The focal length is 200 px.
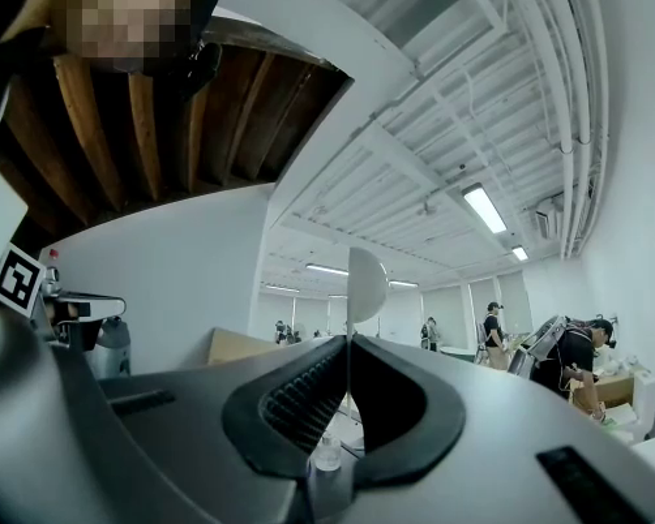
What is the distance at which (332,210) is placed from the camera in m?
2.426

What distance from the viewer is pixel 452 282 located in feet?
13.941

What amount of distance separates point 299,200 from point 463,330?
448.6cm

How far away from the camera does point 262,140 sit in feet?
3.918

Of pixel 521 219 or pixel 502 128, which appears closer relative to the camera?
pixel 502 128

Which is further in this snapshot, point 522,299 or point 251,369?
point 522,299

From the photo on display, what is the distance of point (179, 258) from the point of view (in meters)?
1.317

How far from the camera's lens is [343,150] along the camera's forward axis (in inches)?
47.22

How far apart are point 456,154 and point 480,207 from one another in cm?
56.1

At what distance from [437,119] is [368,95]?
0.667m

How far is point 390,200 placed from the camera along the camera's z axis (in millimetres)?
2100

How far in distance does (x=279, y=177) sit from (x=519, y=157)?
224.1 cm

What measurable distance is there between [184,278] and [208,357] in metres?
0.583

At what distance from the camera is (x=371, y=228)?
2.794 m

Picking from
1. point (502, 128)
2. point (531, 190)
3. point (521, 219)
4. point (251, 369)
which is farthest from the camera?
point (521, 219)

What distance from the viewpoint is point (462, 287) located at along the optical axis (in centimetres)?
406.3

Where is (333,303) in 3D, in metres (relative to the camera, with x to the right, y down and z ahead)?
(0.169, 1.264, 6.046)

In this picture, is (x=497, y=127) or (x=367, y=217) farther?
(x=367, y=217)

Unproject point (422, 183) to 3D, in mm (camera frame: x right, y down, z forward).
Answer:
(811, -677, 1494)

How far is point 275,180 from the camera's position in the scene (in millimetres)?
1783

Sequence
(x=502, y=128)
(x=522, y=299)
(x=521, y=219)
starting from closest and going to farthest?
1. (x=502, y=128)
2. (x=521, y=219)
3. (x=522, y=299)

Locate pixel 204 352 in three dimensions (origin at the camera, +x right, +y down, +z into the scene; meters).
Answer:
(-0.905, 0.670, 1.304)

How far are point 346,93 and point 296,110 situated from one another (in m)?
0.432
